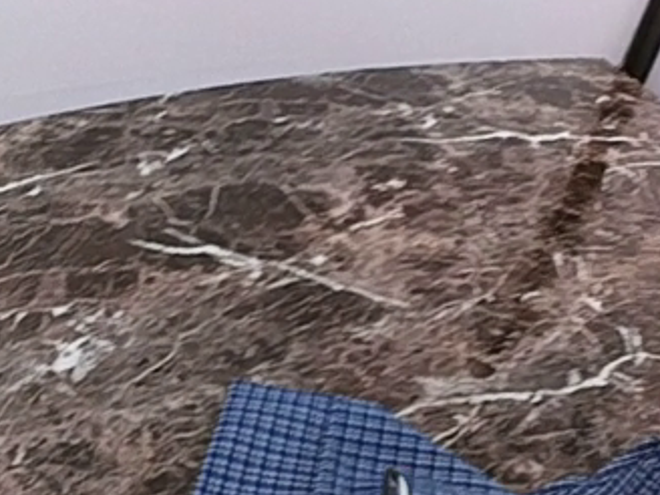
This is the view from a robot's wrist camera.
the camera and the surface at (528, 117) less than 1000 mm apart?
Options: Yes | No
Yes
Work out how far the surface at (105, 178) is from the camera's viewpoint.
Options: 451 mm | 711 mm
451 mm
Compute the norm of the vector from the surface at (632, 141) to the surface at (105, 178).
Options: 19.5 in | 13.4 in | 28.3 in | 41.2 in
19.5 in
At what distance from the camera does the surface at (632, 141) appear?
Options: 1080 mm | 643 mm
643 mm
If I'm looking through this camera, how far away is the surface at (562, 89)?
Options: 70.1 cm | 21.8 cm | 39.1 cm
70.1 cm
